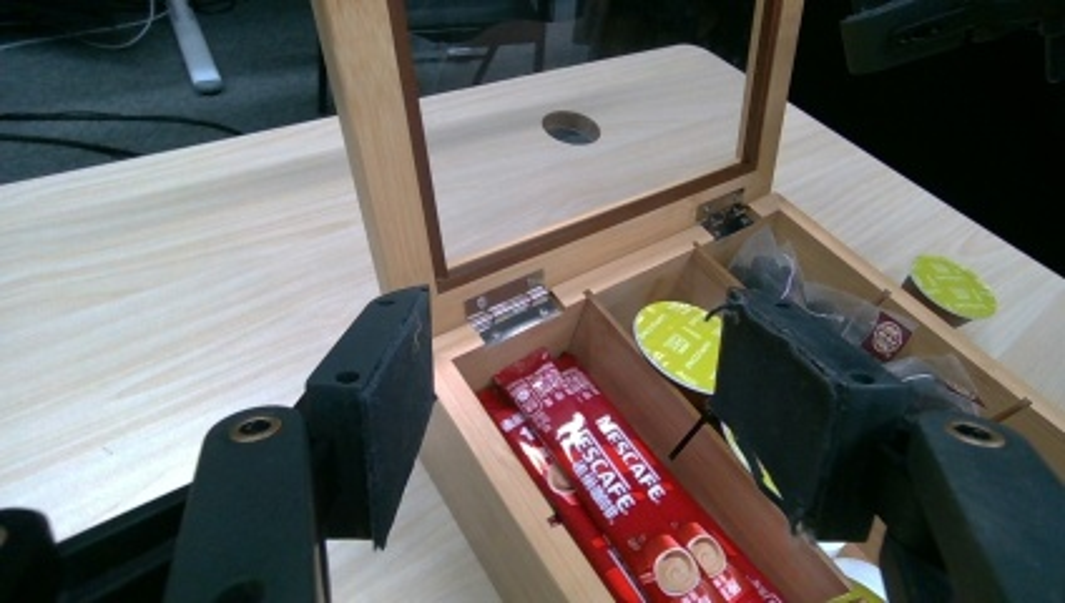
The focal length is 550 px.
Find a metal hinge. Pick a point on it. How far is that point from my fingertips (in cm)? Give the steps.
Where the fingertips would meet: pixel (578, 337), depth ≈ 11.4 cm
Metal hinge: pixel (518, 305), depth ≈ 22.4 cm
Ahead = object depth - fingertip depth = 22.4 - 11.4 = 11.0 cm
Right of the fingertips ≈ -1.5 cm
Down from the fingertips ≈ -0.6 cm
Total distance = √(ahead² + right² + down²) = √(11.0² + (-1.5)² + (-0.6)²) = 11.1 cm
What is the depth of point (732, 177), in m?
0.286
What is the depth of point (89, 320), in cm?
27.0
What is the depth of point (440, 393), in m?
0.192
